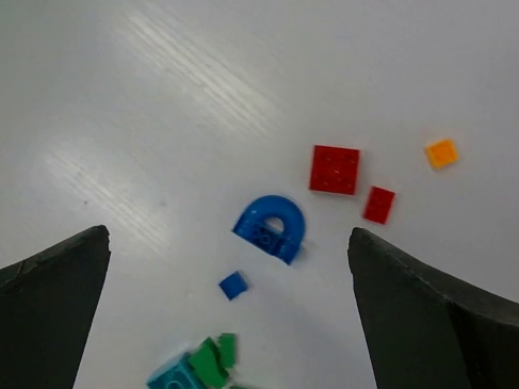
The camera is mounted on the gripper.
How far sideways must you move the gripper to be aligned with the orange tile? 5.6 in right
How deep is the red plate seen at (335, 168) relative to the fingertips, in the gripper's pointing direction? ~4.4 in
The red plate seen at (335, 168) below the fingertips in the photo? no
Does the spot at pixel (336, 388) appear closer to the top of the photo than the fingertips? no
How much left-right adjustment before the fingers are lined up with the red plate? 2.7 in right
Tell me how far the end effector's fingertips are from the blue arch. ~6.2 in
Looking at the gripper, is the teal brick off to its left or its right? left
